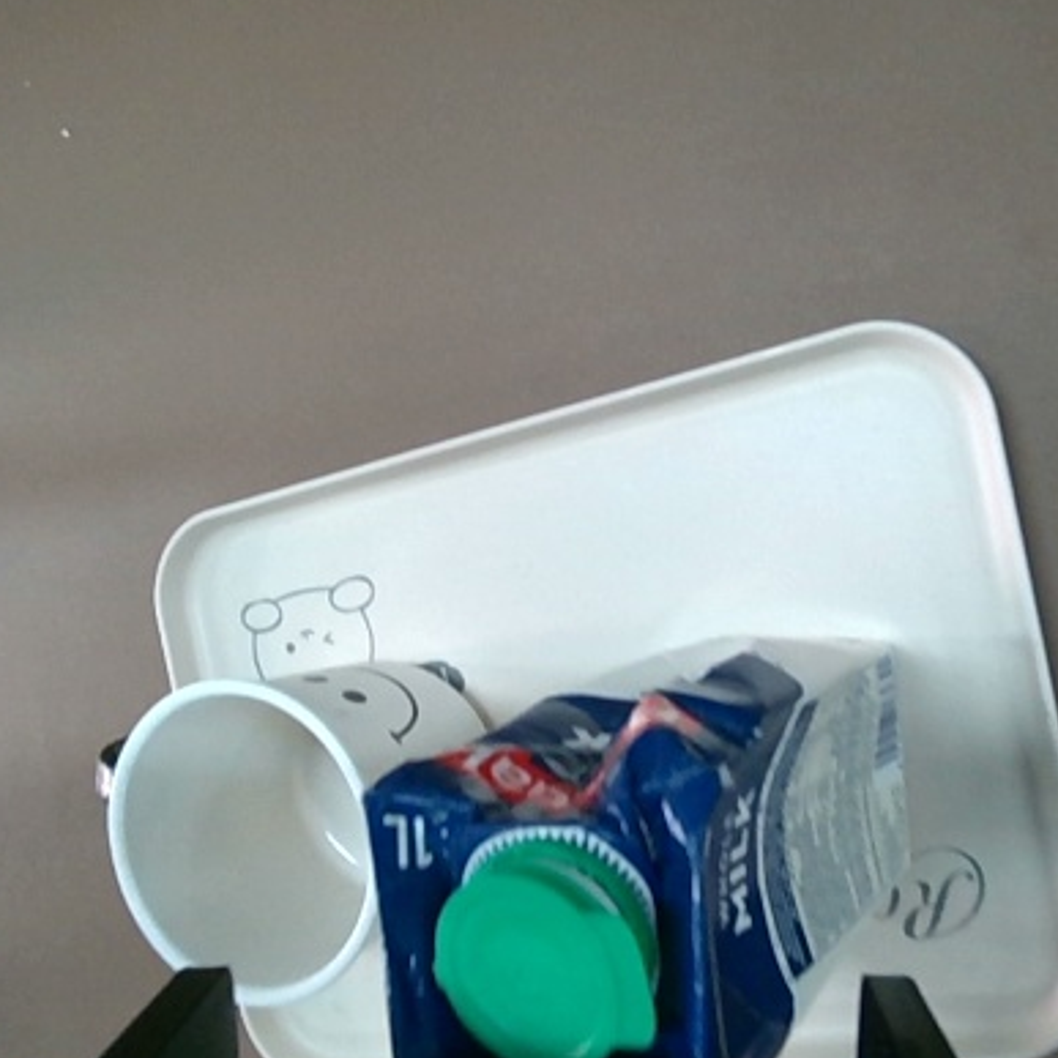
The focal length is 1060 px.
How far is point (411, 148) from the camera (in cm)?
36.9
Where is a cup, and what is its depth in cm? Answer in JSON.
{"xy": [241, 846], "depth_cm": 35.9}
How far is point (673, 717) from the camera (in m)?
0.176
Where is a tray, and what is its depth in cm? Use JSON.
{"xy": [813, 487], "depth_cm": 32.5}
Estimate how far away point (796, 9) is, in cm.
32.1
